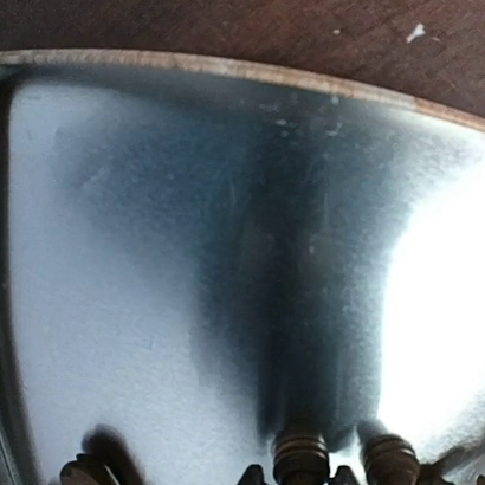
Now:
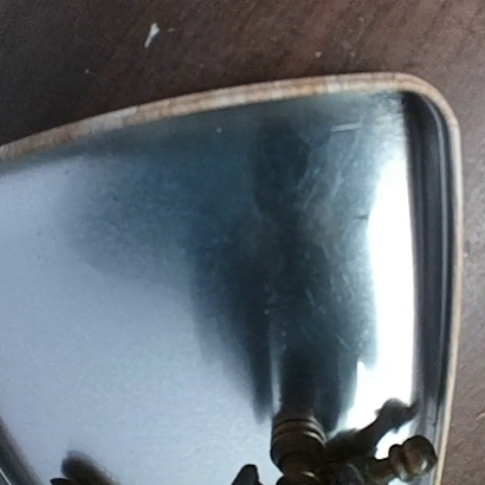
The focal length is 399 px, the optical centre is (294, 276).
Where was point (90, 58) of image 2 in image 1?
[344, 21]
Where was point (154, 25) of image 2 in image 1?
[420, 26]
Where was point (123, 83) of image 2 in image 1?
[373, 63]
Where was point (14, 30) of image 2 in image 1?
out of view
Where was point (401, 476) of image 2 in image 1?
out of view
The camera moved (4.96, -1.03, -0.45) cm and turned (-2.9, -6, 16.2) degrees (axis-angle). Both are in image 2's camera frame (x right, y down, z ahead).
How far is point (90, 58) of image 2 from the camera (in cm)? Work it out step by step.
Same point in image 1: (344, 21)
Lens distortion: too large to triangulate
Estimated depth ≈ 7.5 cm
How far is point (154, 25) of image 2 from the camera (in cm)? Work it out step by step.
Same point in image 1: (420, 26)
Lens distortion: too large to triangulate
Estimated depth ≈ 7.3 cm
